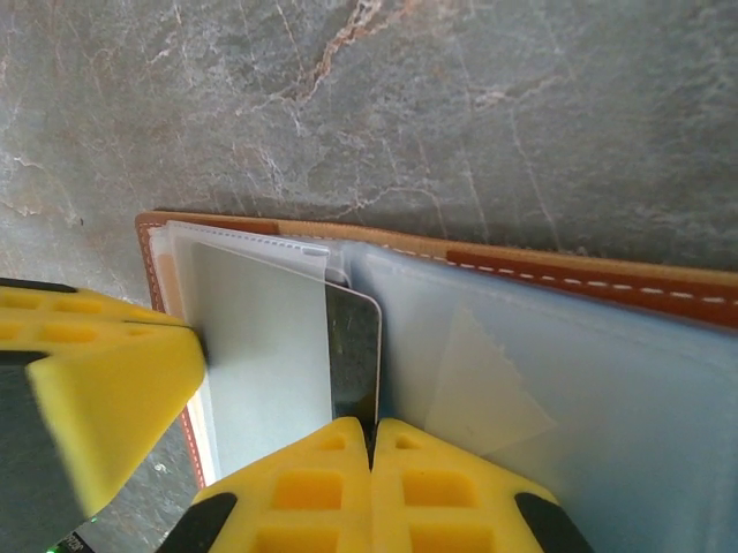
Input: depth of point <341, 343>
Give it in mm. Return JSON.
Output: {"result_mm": 88}
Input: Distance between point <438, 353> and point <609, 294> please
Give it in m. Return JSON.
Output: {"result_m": 0.029}
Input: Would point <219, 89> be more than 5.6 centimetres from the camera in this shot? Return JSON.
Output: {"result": true}
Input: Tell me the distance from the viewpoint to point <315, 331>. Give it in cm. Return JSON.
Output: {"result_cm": 9.2}
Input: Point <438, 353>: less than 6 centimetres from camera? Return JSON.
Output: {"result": false}
